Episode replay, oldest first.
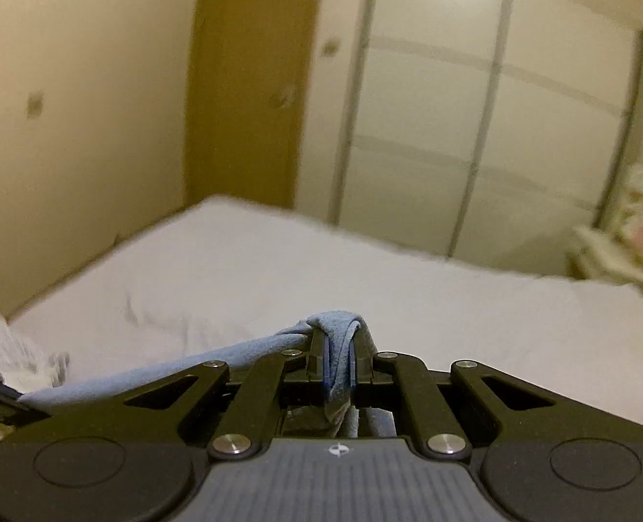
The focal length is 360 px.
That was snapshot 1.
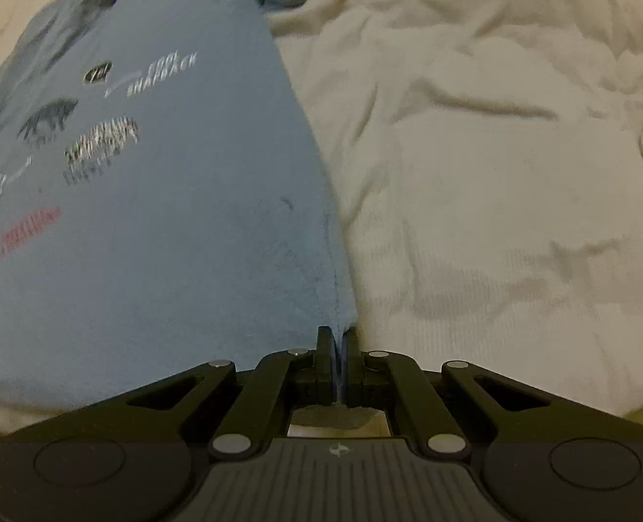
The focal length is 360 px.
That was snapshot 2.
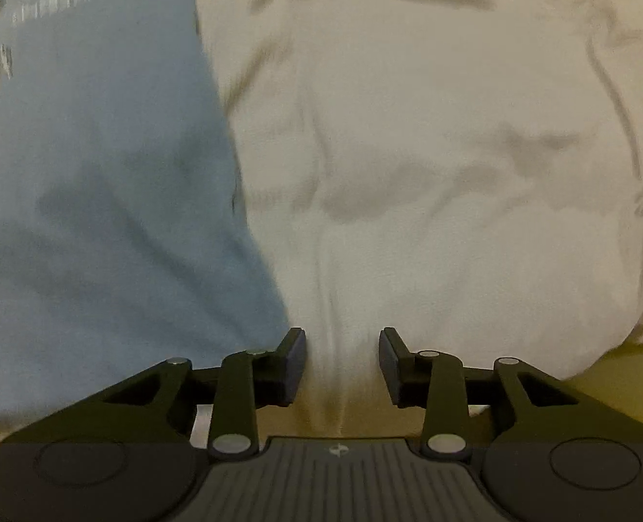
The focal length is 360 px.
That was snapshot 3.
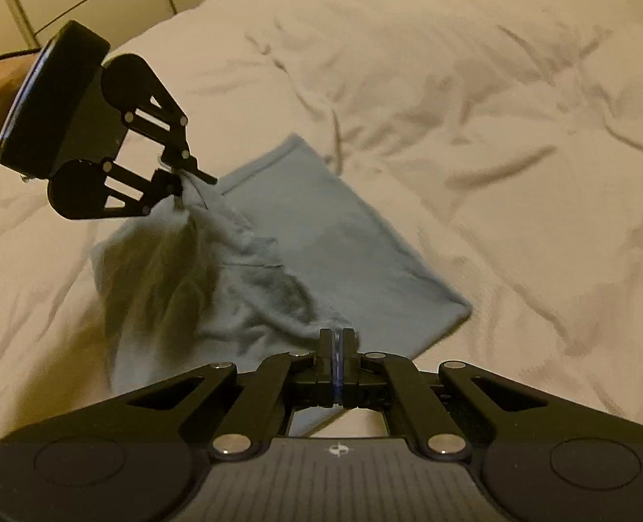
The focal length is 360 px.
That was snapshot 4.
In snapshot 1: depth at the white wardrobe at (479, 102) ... 1.8 metres.
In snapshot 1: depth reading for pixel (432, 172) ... 2.1 metres.
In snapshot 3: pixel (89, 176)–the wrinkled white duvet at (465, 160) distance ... 0.2 metres.
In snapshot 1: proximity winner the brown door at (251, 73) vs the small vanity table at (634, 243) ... The small vanity table.
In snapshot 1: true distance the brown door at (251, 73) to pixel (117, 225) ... 1.4 metres.
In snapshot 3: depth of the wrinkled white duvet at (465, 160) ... 0.2 metres.
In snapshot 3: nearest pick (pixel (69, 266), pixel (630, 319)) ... Pixel (69, 266).
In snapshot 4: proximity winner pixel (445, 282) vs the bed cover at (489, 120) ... Pixel (445, 282).
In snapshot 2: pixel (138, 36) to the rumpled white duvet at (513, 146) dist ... 0.4 metres.
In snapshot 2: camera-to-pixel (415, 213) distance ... 0.3 metres.
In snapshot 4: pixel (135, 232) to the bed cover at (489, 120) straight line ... 0.4 metres.
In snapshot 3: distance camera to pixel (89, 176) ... 0.2 metres.
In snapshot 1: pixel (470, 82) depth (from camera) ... 1.7 metres.
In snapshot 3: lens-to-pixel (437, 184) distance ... 0.2 metres.
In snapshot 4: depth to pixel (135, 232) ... 0.4 metres.
